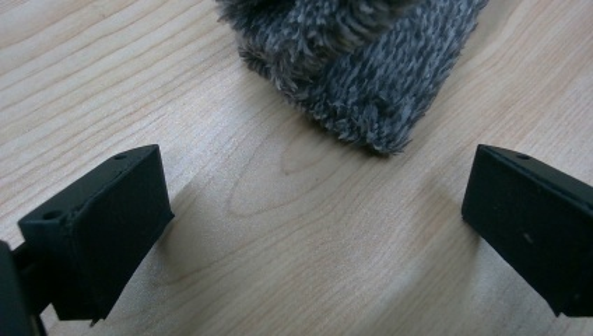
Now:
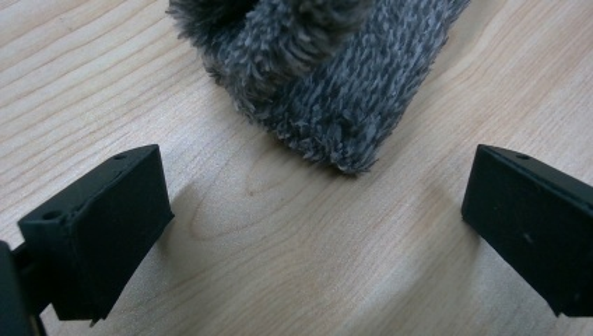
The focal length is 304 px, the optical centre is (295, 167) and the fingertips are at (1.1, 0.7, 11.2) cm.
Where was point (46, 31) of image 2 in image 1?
[80, 18]
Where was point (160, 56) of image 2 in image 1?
[191, 42]
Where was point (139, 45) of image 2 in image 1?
[171, 31]
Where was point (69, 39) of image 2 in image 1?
[102, 26]
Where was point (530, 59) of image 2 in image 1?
[555, 47]
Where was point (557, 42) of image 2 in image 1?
[580, 31]
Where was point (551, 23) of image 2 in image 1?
[574, 12]
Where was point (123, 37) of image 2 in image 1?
[156, 23]
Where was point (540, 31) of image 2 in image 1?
[564, 20]
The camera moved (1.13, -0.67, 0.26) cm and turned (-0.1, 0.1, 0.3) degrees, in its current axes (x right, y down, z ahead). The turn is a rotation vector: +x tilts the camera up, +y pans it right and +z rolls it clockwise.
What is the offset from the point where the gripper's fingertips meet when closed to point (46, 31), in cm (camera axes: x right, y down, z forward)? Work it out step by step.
Match in image 1: (80, 18)
Lens distortion: small
With the camera's turn undone = (80, 18) rotated by (0.1, -0.1, -0.3) degrees = (78, 18)
Disparity in x = 78 − 46 = 32 px
Pixels from centre = 78 − 295 = -217 px
Depth = (focal length × move right − pixels from centre × move ahead) ÷ disparity = (304 × 1.13 − (-217) × 0.26) ÷ 32 = (343.52 − (-56.42)) ÷ 32 = 399.94 ÷ 32 = 12.5 cm
Right of the camera = (x − centre x) × depth ÷ focal length = (46 − 295) × 12.5 ÷ 304 = -10.2 cm
Down from the camera = (y − centre y) × depth ÷ focal length = (31 − 167) × 12.5 ÷ 304 = -5.6 cm
Offset = (right, down, depth) − fingertips = (-10.2, -5.6, 12.5) − (1.1, 0.7, 11.2) = (-11.3, -6.3, 1.3) cm
Would the fingertips close on that exact spot? no
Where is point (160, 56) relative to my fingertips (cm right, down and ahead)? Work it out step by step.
Match in image 1: (191, 42)
Lens distortion: small
With the camera's turn undone = (191, 42) rotated by (0.1, -0.1, -0.3) degrees = (190, 42)
Disparity in x = 190 − 160 = 30 px
Pixels from centre = 190 − 295 = -105 px
Depth = (focal length × move right − pixels from centre × move ahead) ÷ disparity = (304 × 1.13 − (-105) × 0.26) ÷ 30 = (343.52 − (-27.3)) ÷ 30 = 370.82 ÷ 30 = 12.4 cm
Right of the camera = (x − centre x) × depth ÷ focal length = (160 − 295) × 12.4 ÷ 304 = -5.5 cm
Down from the camera = (y − centre y) × depth ÷ focal length = (56 − 167) × 12.4 ÷ 304 = -4.5 cm
Offset = (right, down, depth) − fingertips = (-5.5, -4.5, 12.4) − (1.1, 0.7, 11.2) = (-6.6, -5.2, 1.2) cm
Would the fingertips close on that exact spot? no
